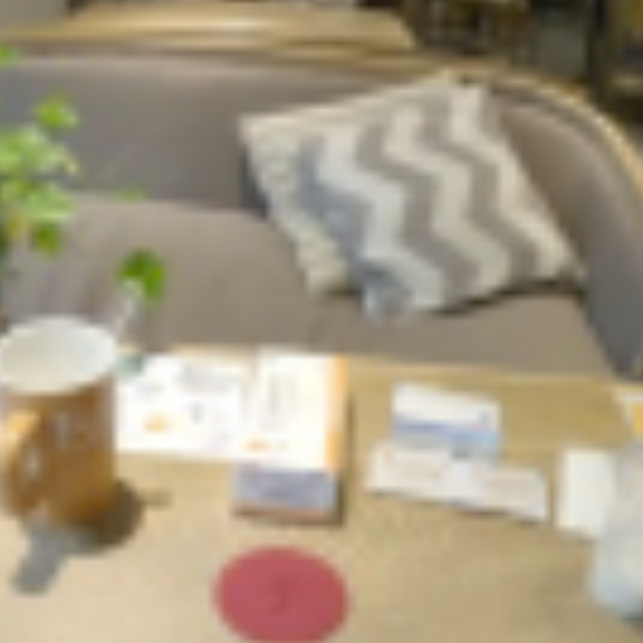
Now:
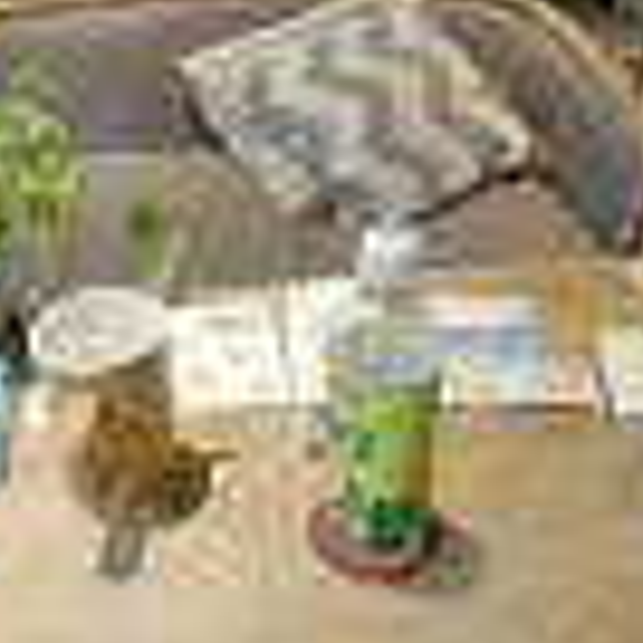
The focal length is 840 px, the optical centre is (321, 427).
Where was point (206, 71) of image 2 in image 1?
[263, 137]
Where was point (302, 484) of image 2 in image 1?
[224, 539]
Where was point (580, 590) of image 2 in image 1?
out of view
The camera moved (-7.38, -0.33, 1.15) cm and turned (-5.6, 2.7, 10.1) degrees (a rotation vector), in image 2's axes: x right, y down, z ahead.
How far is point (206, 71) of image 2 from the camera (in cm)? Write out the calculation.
In image 1: (263, 137)
Lens distortion: too large to triangulate
Depth ~ 143.1 cm
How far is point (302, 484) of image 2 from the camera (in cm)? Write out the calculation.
In image 1: (224, 539)
Lens distortion: small
With the camera's turn undone = (224, 539) rotated by (5.6, -2.7, -10.1) degrees = (199, 476)
Parallax in x = 199 - 302 = -103 px
Pixels from centre = 199 - 321 = -122 px
Depth = (focal length * move right - pixels from centre * move ahead) / parallax = (840 * (-7.38) - (-122) * 1.15) / (-103) = (-6199.2 - (-140.3)) / (-103) = -6058.9 / (-103) = 58.8 cm
